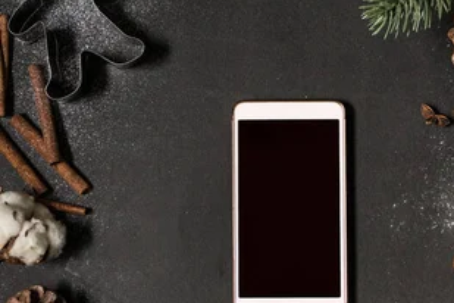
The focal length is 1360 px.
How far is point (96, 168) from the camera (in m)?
0.923
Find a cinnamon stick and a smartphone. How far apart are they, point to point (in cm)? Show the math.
Cinnamon stick: pixel (44, 113), depth: about 91.7 cm
Smartphone: pixel (288, 211), depth: about 91.3 cm
Offset in the image plane: about 17.7 cm
Depth offset = 91.7 - 91.3 = 0.4 cm
Straight-line distance = sqrt(offset in the image plane^2 + depth offset^2) = sqrt(17.7^2 + 0.4^2) = 17.7 cm
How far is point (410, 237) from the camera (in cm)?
92.3
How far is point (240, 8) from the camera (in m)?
0.926
